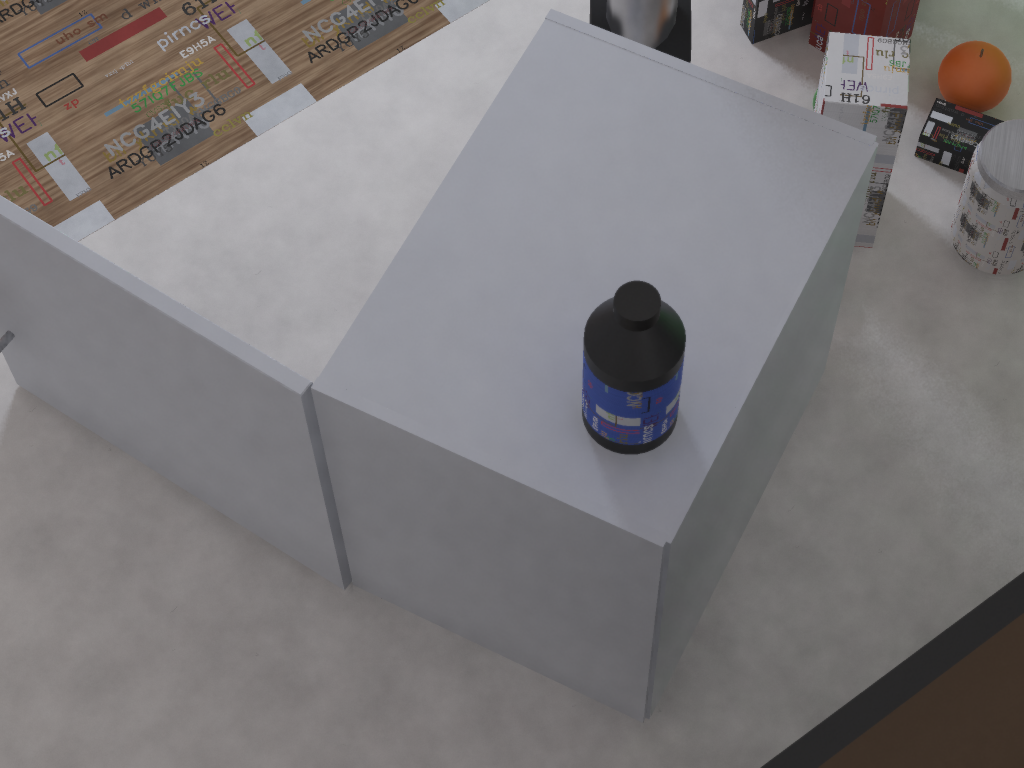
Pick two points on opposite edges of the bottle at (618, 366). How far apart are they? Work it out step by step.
Real span: about 6.4 cm
Endpoints: (583, 364), (682, 370)
Span in pixels = sqrt((682 - 583)^2 + (370 - 364)^2) = 99 px
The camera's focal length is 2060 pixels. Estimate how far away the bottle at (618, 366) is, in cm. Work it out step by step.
Depth = focal length * real span / span in pixels = 2060 * 6.4 / 99 = 133.2 cm
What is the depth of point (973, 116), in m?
1.93
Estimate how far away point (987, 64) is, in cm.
192.7
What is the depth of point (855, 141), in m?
1.54
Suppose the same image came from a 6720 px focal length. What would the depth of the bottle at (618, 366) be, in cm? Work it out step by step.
Depth = focal length * real span / span in pixels = 6720 * 6.4 / 99 = 434.4 cm
